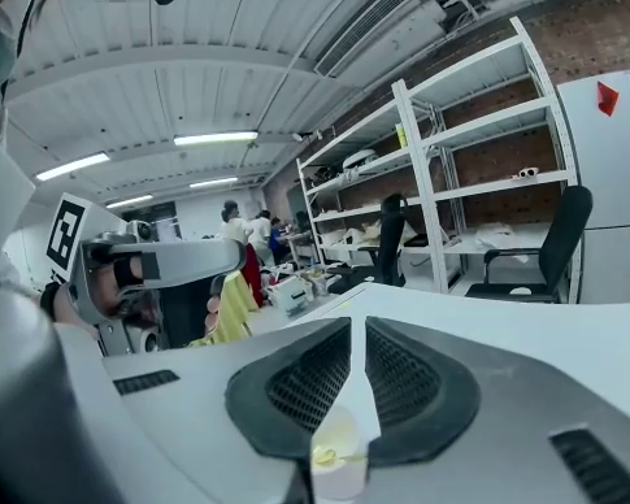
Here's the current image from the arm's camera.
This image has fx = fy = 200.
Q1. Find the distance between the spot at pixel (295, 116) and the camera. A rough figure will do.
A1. The camera is 3.0 m from the spot at pixel (295, 116).

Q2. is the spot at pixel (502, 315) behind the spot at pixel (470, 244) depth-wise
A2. No.

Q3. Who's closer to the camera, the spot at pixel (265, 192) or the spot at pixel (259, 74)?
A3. The spot at pixel (259, 74), I think.

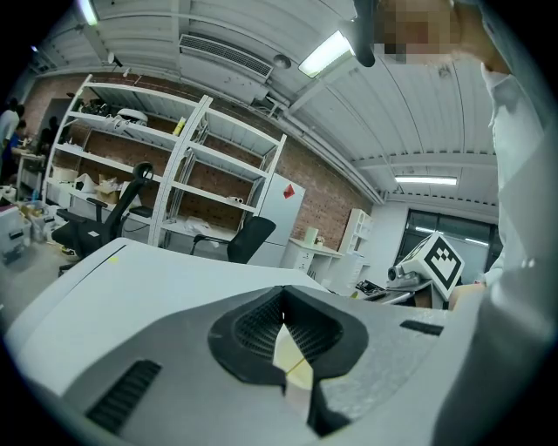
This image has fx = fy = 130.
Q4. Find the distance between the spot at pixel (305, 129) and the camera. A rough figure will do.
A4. The camera is 1.8 m from the spot at pixel (305, 129).

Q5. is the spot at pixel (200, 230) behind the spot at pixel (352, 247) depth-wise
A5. No.

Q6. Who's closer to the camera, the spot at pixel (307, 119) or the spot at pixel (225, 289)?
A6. The spot at pixel (225, 289), I think.

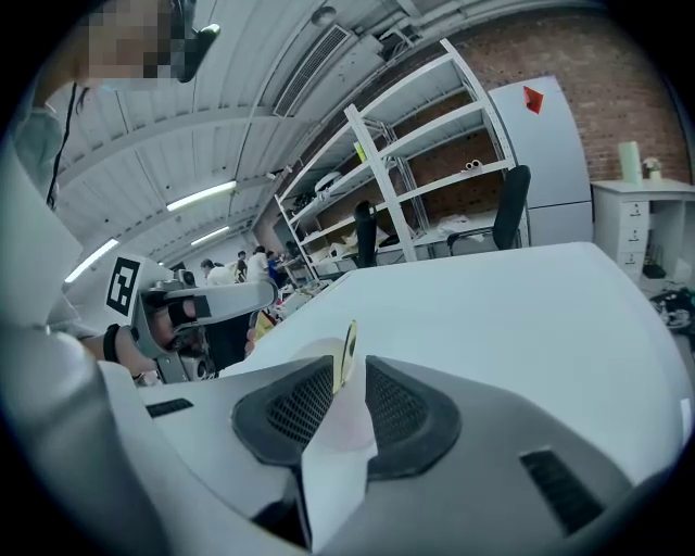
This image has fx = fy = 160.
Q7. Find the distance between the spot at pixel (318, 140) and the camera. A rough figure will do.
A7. The camera is 2.2 m from the spot at pixel (318, 140).

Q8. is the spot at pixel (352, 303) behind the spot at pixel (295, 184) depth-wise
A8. No.

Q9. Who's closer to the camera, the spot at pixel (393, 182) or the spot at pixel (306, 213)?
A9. The spot at pixel (393, 182), I think.

